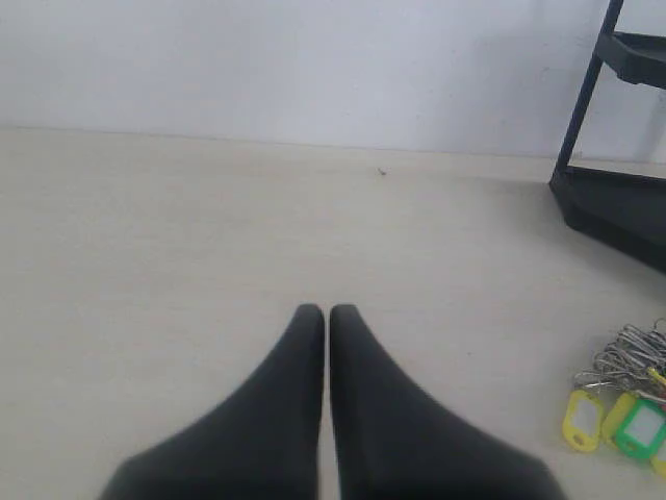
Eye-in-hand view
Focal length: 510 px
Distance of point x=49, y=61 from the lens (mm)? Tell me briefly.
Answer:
Point x=49, y=61 sits 636 mm from the camera.
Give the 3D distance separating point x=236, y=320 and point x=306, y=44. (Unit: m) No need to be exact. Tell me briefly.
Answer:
The 3D distance between point x=236, y=320 and point x=306, y=44 comes to 0.37 m.
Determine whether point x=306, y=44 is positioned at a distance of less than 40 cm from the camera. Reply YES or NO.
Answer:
NO.
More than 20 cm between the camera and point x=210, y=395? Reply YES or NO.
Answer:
YES.
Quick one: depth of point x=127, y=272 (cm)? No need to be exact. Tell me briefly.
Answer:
The distance from the camera to point x=127, y=272 is 44 cm.
